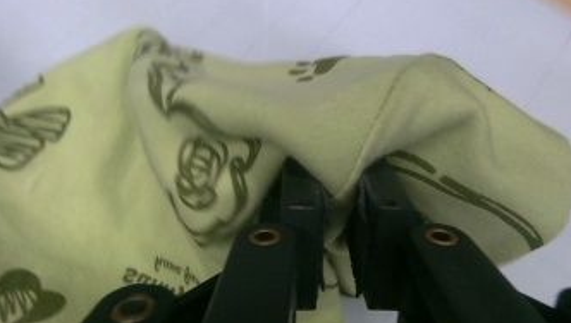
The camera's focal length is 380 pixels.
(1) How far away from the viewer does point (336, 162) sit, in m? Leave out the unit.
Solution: 0.095
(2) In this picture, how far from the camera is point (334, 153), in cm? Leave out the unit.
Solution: 9.5
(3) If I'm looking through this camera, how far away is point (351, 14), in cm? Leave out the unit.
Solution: 23.4
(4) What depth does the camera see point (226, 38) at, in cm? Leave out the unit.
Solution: 22.9
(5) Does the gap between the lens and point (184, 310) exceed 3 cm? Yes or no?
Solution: Yes.
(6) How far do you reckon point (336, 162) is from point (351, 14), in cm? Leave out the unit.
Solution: 17.0
